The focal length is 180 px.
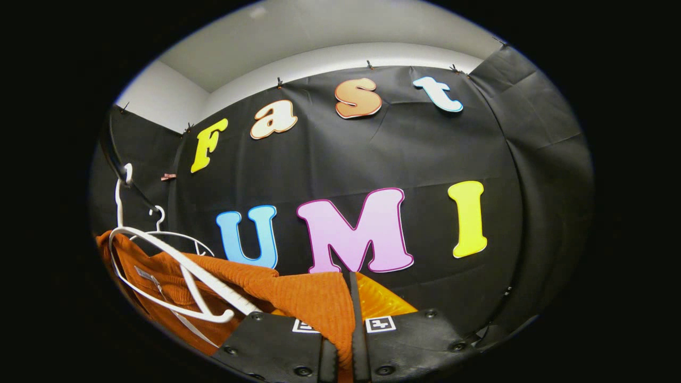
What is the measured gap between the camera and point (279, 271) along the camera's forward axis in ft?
1.74

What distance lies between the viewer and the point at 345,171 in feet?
1.82

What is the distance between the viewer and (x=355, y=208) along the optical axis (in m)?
0.52

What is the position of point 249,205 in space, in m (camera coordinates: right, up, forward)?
(-0.356, -0.040, 0.585)

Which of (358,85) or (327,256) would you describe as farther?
(358,85)

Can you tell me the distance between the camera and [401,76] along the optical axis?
60.0cm

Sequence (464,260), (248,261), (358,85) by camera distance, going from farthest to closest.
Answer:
(358,85), (248,261), (464,260)

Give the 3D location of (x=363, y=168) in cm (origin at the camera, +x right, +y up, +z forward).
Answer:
(7.0, 10.1, 54.8)

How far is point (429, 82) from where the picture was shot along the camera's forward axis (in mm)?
570

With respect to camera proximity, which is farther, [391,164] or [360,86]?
[360,86]

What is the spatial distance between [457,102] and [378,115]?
42.0cm

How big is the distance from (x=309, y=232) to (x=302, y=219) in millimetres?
54

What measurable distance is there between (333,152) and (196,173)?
29.85 inches

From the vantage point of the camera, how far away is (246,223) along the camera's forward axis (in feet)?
1.88

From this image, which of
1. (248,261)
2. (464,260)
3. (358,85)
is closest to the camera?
(464,260)

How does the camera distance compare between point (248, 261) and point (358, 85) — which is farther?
point (358, 85)

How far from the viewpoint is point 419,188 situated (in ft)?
1.66

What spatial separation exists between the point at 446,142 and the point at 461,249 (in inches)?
17.29

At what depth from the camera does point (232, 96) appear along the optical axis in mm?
1069

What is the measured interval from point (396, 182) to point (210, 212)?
786 millimetres

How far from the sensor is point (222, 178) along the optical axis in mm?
622

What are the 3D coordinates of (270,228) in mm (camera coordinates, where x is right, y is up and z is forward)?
(-253, -131, 557)

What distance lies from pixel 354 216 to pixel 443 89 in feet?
2.63
